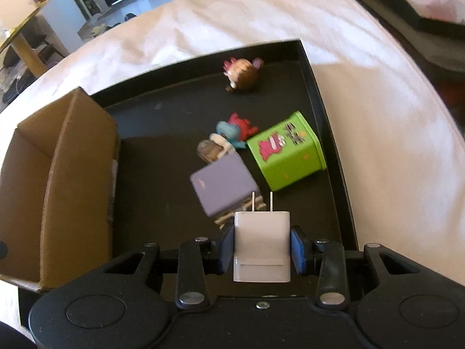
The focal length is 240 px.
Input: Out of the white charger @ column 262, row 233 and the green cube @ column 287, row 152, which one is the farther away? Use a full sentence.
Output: Between the white charger @ column 262, row 233 and the green cube @ column 287, row 152, the object deeper in the scene is the green cube.
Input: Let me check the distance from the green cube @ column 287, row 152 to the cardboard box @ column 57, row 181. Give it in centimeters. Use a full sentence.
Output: The green cube @ column 287, row 152 and the cardboard box @ column 57, row 181 sit about 19.7 centimeters from each other.
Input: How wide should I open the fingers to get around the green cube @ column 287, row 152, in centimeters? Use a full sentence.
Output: For the green cube @ column 287, row 152, the width is 4.9 centimeters.
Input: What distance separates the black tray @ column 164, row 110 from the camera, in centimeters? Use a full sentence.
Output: The distance between the lens and the black tray @ column 164, row 110 is 27.9 centimeters.
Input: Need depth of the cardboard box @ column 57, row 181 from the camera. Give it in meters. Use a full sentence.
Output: The depth of the cardboard box @ column 57, row 181 is 0.147 meters.
